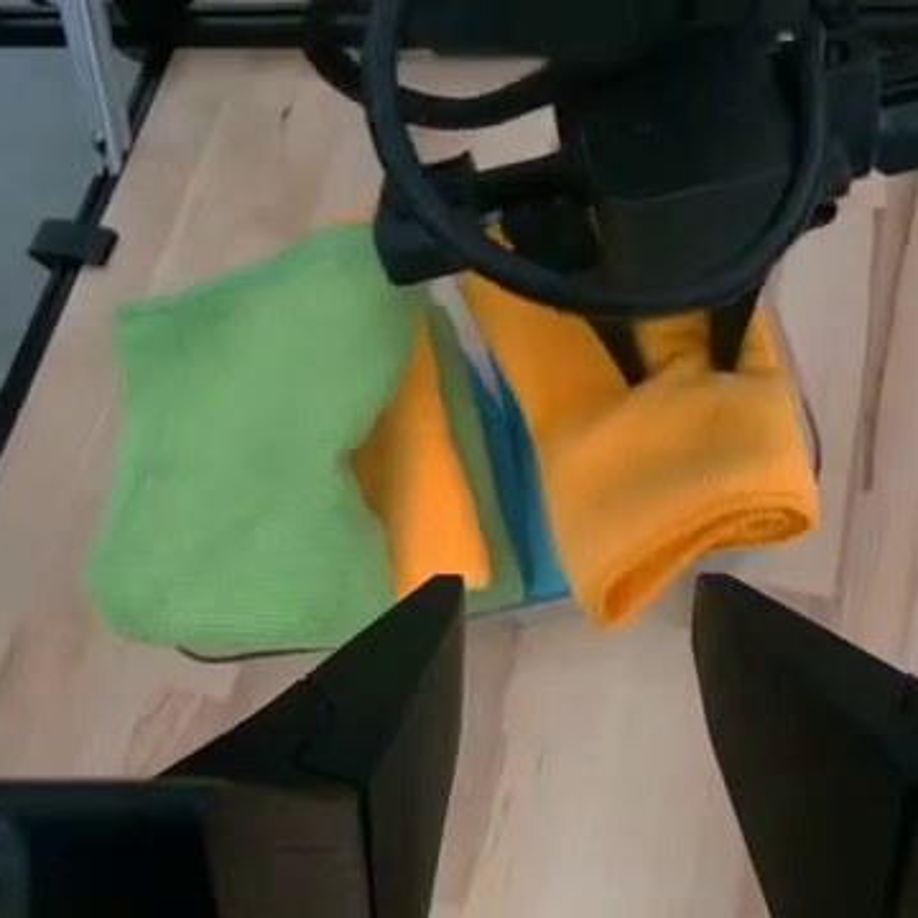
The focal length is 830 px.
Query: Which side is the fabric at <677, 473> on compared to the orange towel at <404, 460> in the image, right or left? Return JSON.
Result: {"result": "right"}
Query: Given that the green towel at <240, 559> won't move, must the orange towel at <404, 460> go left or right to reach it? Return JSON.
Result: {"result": "left"}
